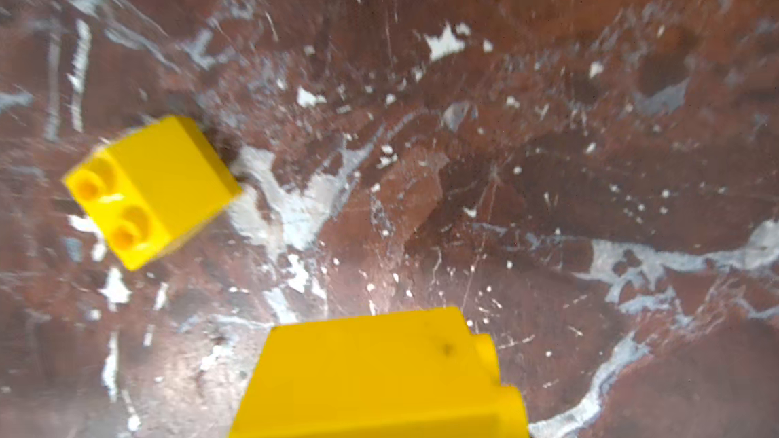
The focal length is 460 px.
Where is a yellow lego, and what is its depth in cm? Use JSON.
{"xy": [151, 187], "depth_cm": 13.6}
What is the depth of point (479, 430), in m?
0.06
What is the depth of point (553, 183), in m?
0.16
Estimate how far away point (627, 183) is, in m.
0.16
